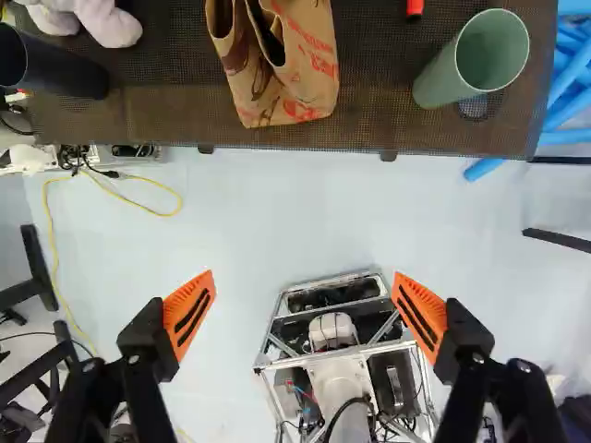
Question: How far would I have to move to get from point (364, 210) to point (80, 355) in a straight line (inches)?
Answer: Approx. 85.1in

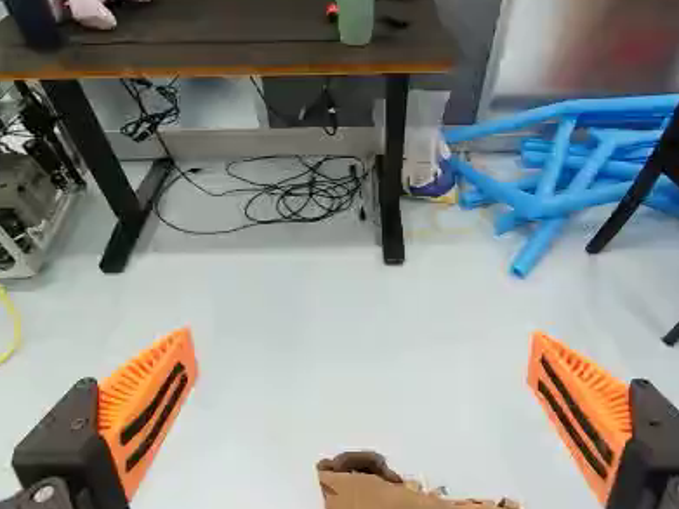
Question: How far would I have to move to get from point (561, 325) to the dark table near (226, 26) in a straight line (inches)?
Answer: Approx. 45.3in

